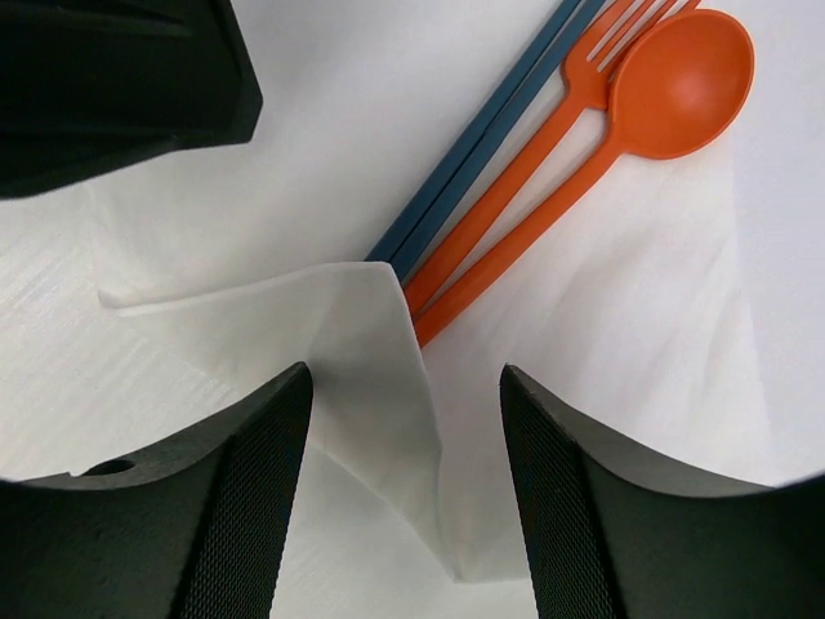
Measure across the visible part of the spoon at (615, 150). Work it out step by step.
Real size ≈ 13.9 cm
Endpoints: (421, 345), (741, 25)
Size in the image = sqrt((741 - 421)^2 + (345 - 25)^2) = 453 px
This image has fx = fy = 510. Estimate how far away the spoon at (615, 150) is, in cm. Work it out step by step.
Depth = focal length * real size / size in the image = 510 * 13.9 / 453 = 15.6 cm
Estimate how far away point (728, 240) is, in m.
0.172
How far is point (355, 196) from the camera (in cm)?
15.5
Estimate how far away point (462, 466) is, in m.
0.165
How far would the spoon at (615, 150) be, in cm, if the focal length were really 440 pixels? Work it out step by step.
Depth = focal length * real size / size in the image = 440 * 13.9 / 453 = 13.5 cm
